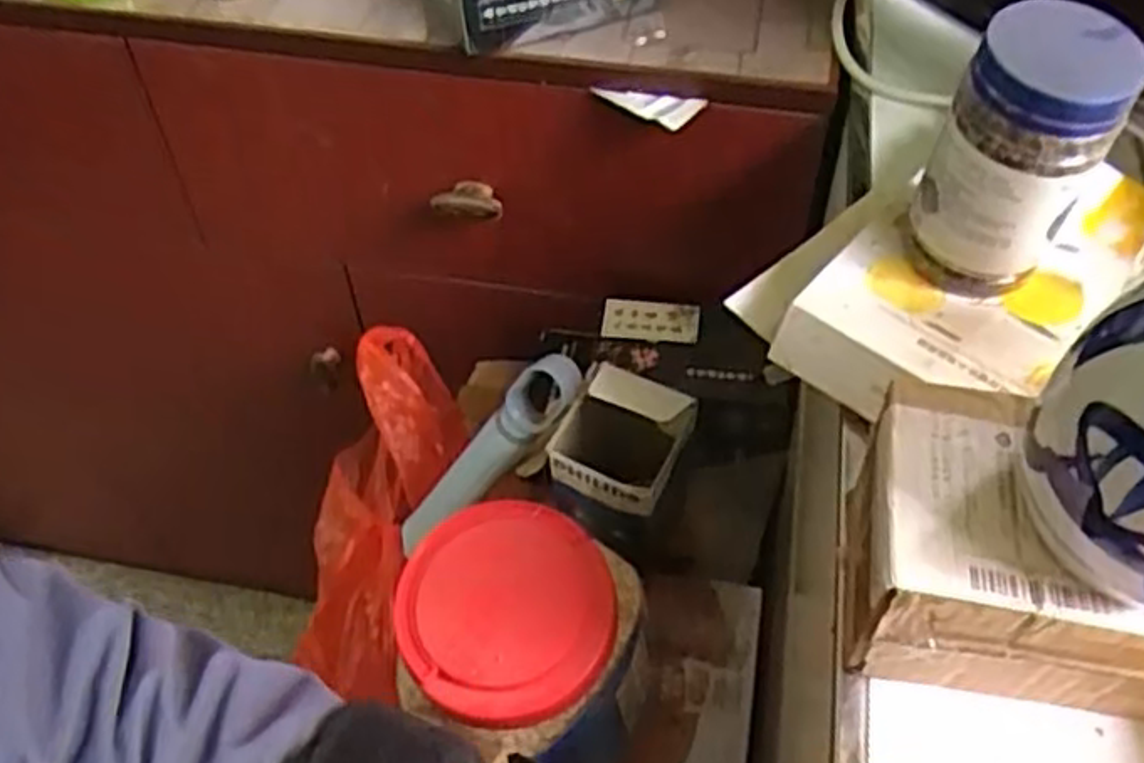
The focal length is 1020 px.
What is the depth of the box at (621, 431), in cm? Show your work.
Edges: (648, 378), (591, 500)
True size: about 8.2 cm
Size in pixels = sqrt((648 - 591)^2 + (500 - 378)^2) = 135 px
Depth = focal length * true size / size in pixels = 1020 * 8.2 / 135 = 62.0 cm
